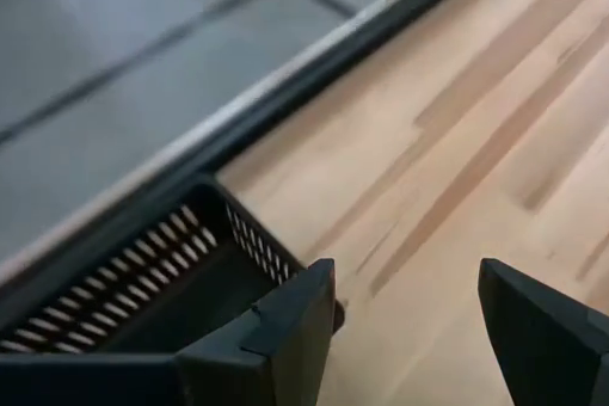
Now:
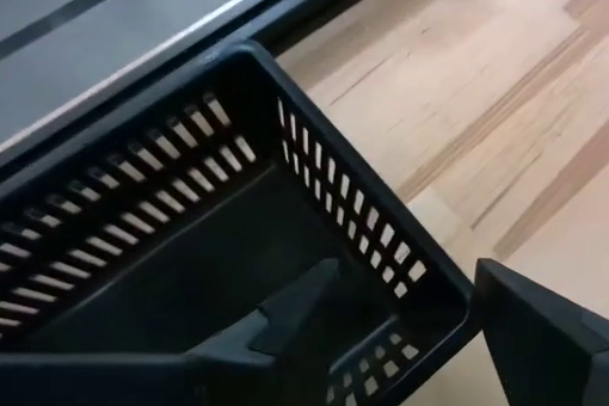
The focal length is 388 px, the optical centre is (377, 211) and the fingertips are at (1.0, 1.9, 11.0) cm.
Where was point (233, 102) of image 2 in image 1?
[199, 209]
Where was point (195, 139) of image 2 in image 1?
[175, 234]
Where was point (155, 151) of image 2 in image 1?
[151, 244]
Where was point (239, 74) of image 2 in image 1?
[198, 197]
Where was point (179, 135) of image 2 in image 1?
[166, 233]
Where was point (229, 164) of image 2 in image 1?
[199, 248]
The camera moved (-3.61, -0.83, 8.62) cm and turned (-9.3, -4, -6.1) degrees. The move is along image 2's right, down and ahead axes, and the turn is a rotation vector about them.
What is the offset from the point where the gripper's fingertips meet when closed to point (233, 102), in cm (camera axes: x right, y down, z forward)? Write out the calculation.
Same point in image 1: (199, 209)
Lens distortion: small, but the shift is too small to rely on once the turn is undone
Depth by eye: about 13.2 cm
Right of the camera = (x - centre x) * depth / focal length = (233 - 377) * 13.2 / 388 = -4.9 cm
Down from the camera = (y - centre y) * depth / focal length = (102 - 211) * 13.2 / 388 = -3.7 cm
Offset = (right, down, depth) - fingertips = (-4.9, -3.7, 13.2) - (1.0, 1.9, 11.0) = (-5.9, -5.6, 2.2) cm
Between the fingers? no
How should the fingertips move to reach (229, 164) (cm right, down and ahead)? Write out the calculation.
Same point in image 1: (199, 248)
Lens distortion: small
Corrected for the turn = (199, 248) rotated by (9.3, 4, 6.1) degrees = (231, 168)
Parallax in y = 168 - 164 = 4 px, too small to triangulate
Depth by eye: about 15.3 cm
Right of the camera = (x - centre x) * depth / focal length = (229 - 377) * 15.3 / 388 = -5.8 cm
Down from the camera = (y - centre y) * depth / focal length = (164 - 211) * 15.3 / 388 = -1.9 cm
Offset = (right, down, depth) - fingertips = (-5.8, -1.9, 15.3) - (1.0, 1.9, 11.0) = (-6.8, -3.8, 4.3) cm
Between the fingers? no
